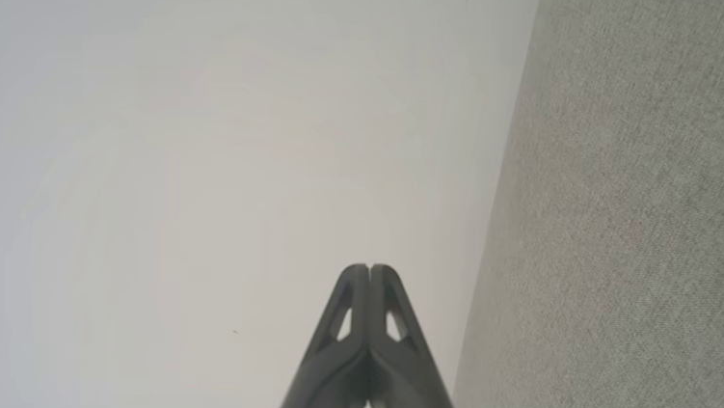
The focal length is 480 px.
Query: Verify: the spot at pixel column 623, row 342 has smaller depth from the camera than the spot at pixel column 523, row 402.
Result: Yes
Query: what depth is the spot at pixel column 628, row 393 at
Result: It's about 21.0 cm away.
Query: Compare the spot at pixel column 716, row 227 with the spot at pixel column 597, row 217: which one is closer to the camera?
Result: It looks like the spot at pixel column 716, row 227 is nearer.
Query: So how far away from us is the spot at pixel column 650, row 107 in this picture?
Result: Approximately 19.4 cm.
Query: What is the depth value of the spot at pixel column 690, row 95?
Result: Around 17.1 cm.
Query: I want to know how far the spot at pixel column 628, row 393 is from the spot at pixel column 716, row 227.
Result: 9.1 cm or so.
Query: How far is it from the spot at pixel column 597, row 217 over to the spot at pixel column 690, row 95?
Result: approx 7.9 cm
